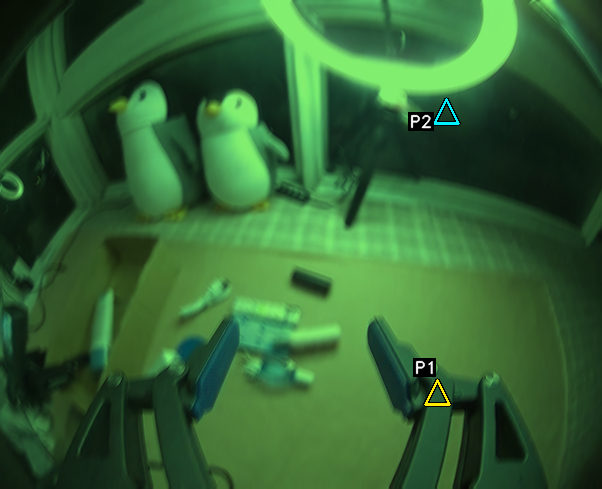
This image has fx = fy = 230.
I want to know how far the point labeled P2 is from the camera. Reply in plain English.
The camera sees the point labeled P2 at a depth of 0.286 m.
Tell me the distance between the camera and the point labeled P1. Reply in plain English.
The distance between the camera and the point labeled P1 comes out to 0.058 m.
